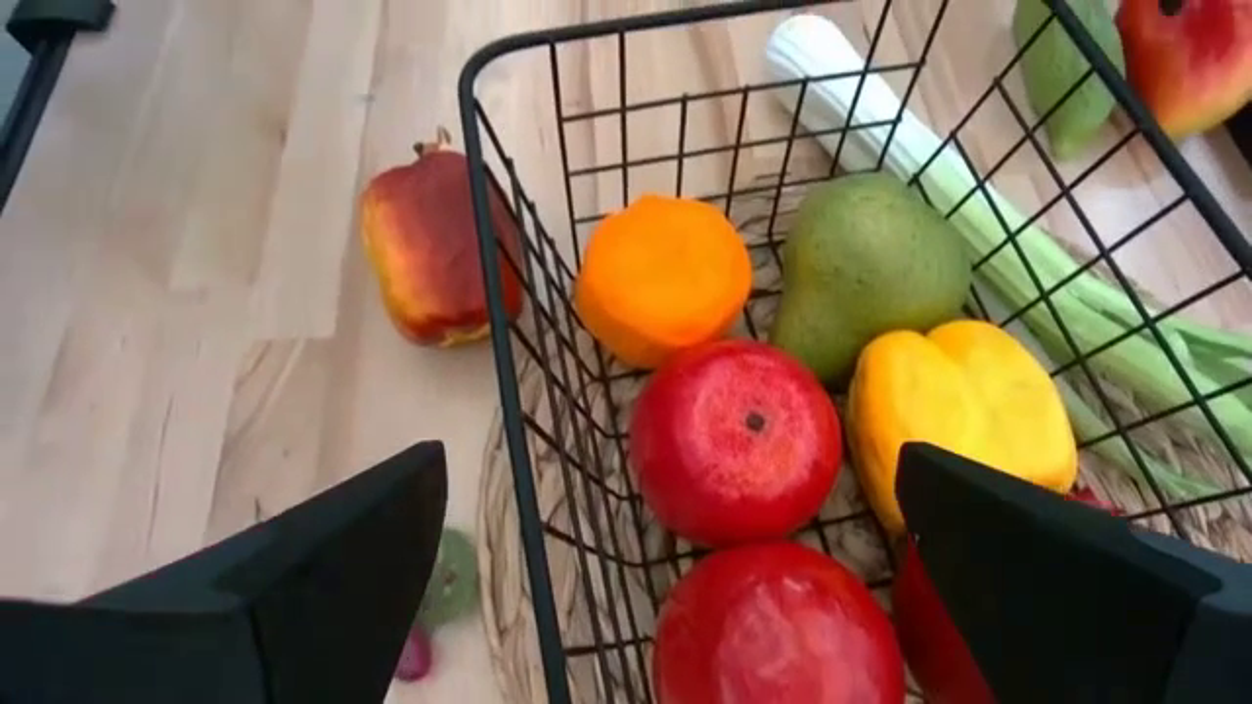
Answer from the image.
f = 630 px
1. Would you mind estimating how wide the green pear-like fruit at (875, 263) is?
I'd estimate 0.077 m.
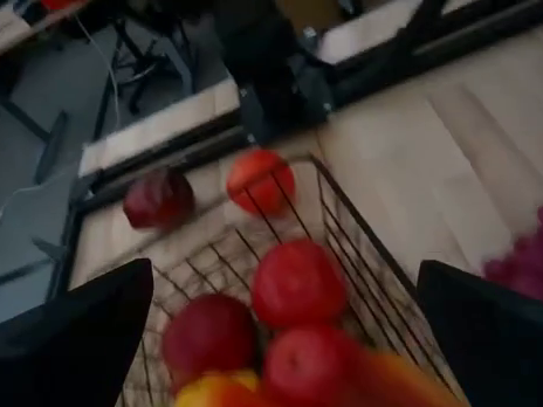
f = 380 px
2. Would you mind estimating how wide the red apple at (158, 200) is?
I'd estimate 0.088 m.
